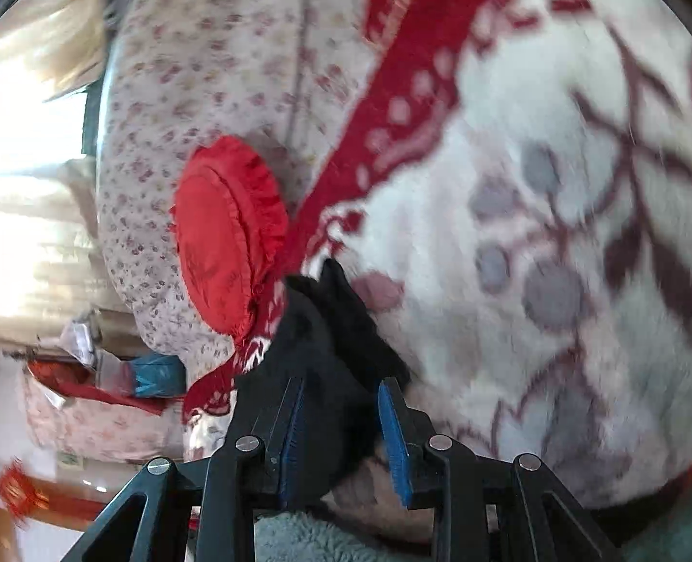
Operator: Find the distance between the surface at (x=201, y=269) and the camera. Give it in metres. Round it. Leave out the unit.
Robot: 0.51
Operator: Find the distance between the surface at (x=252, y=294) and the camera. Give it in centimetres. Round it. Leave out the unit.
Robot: 46
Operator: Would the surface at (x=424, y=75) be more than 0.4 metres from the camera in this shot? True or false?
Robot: false
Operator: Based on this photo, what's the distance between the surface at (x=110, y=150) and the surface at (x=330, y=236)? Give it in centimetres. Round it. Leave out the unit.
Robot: 68
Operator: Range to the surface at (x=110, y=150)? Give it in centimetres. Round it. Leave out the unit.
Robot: 51
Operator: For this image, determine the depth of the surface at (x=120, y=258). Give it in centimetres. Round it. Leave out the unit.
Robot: 73
